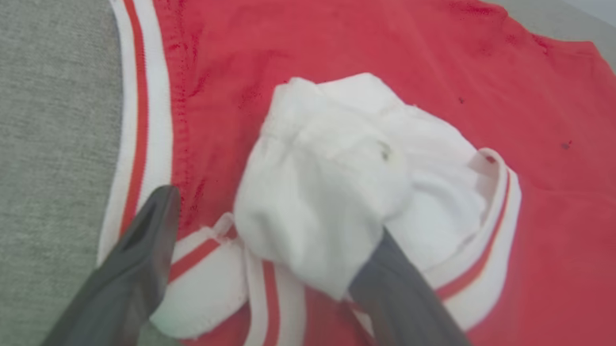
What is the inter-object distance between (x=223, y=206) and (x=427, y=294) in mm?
69

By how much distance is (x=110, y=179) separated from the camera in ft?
0.39

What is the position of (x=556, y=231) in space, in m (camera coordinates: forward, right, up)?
(0.173, 0.105, -0.025)

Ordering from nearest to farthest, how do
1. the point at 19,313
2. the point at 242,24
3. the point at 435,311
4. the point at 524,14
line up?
the point at 435,311, the point at 19,313, the point at 242,24, the point at 524,14

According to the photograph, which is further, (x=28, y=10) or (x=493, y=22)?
(x=493, y=22)

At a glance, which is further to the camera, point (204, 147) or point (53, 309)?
point (204, 147)

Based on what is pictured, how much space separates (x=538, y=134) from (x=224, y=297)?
0.616ft

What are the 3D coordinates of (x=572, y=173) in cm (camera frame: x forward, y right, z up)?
(20.9, 13.6, 0.0)

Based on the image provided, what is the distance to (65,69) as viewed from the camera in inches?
5.04

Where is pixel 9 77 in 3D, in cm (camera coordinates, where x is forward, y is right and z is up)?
(11.9, -9.9, 3.2)

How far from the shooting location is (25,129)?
0.374ft

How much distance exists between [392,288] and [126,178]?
85 millimetres

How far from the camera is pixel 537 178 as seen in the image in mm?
195

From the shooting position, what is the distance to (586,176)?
21.2cm

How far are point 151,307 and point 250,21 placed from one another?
0.13m

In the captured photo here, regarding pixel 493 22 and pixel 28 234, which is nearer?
pixel 28 234

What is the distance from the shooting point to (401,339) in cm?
6.8

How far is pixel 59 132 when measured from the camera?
118 mm

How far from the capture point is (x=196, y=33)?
149mm

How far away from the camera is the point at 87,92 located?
0.418 feet

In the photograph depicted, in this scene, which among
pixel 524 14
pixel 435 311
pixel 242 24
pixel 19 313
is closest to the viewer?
pixel 435 311

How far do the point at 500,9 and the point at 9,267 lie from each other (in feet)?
0.88

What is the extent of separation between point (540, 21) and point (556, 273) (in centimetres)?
22.1
